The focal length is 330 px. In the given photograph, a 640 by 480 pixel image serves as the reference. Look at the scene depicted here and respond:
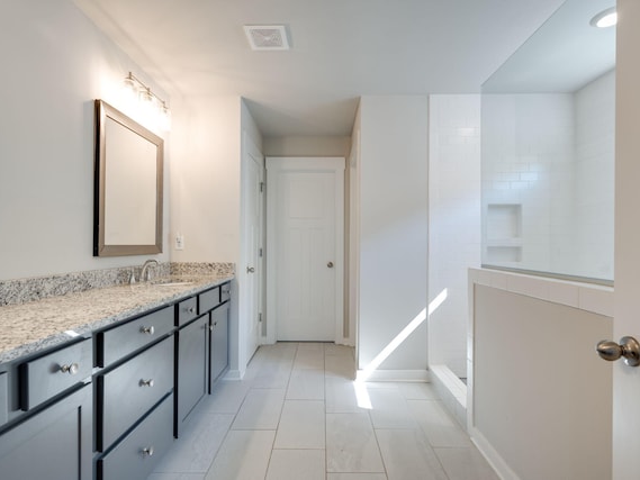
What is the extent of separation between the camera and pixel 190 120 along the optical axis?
2706 millimetres

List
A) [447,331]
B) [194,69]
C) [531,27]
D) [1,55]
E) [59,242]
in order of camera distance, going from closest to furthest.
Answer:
[1,55] < [59,242] < [531,27] < [194,69] < [447,331]

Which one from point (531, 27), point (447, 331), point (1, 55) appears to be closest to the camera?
point (1, 55)

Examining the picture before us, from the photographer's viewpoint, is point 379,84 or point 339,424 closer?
point 339,424

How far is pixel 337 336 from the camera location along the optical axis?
3703 mm

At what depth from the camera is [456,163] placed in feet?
9.11

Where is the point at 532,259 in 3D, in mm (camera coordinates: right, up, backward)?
(939, -85, -1478)

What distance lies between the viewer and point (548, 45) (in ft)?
4.80

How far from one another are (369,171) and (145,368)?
2.10 meters

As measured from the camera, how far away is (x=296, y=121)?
3299 millimetres

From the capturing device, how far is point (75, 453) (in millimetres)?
994

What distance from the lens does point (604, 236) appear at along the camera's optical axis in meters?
1.05

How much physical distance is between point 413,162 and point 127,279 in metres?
2.28

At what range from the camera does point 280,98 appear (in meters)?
2.77

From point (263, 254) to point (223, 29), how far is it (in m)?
2.25

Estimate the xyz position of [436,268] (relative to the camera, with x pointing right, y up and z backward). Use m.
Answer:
(0.96, -0.23, -2.75)

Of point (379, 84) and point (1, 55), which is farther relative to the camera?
point (379, 84)

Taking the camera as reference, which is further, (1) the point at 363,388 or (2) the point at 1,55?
(1) the point at 363,388

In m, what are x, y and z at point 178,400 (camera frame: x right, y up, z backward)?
(-0.74, -0.84, -1.72)

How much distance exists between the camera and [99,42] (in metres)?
1.85

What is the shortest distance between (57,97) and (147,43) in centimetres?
72

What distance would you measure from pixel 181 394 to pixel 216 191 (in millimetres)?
1524

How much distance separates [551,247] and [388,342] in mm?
1634
